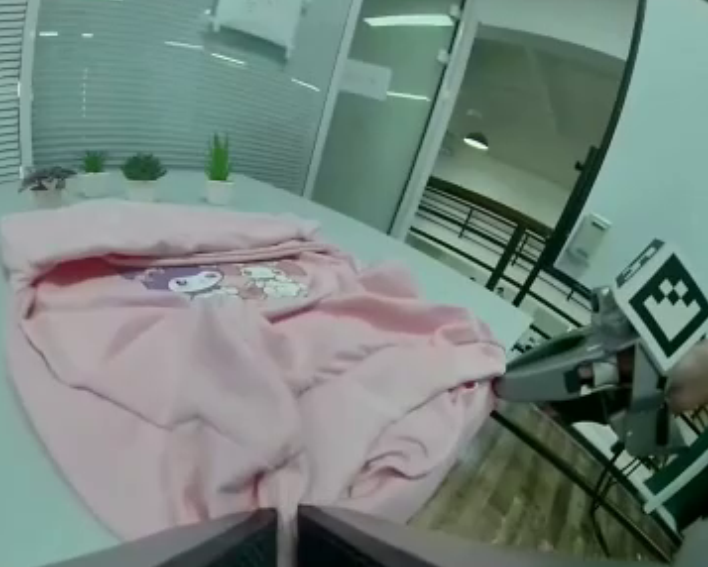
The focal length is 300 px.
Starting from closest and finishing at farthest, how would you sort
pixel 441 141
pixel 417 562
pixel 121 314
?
pixel 417 562 < pixel 121 314 < pixel 441 141

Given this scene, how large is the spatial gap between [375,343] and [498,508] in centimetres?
122.6

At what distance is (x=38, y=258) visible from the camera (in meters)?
0.158

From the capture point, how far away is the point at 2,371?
0.302ft

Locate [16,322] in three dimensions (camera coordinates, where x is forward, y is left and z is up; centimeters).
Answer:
(11.6, 21.1, -0.9)

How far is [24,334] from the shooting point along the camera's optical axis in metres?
0.112

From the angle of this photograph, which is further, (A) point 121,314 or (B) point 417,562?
(A) point 121,314

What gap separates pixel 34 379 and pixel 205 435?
0.345ft

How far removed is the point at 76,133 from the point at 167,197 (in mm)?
512

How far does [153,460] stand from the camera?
9.3 centimetres

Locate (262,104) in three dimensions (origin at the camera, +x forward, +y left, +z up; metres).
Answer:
(1.080, 0.307, 0.699)

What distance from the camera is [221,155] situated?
1.734 feet

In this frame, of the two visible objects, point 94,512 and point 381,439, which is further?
point 381,439

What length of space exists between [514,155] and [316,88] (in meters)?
4.257

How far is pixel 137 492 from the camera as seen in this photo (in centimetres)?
7.9

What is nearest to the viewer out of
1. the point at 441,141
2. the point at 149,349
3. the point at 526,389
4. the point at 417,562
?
the point at 417,562

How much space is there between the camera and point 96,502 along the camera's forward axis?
0.068 metres

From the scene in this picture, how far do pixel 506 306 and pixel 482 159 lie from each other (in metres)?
4.970

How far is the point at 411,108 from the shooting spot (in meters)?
1.929

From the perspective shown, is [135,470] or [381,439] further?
[381,439]

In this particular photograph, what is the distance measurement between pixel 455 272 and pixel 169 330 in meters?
0.572

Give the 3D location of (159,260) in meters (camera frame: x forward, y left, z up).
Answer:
(0.255, 0.184, 0.031)

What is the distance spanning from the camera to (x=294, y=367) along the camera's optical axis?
0.543 feet
